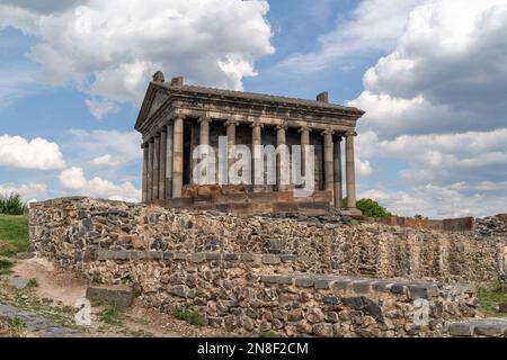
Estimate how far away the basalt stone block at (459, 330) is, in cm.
502.0
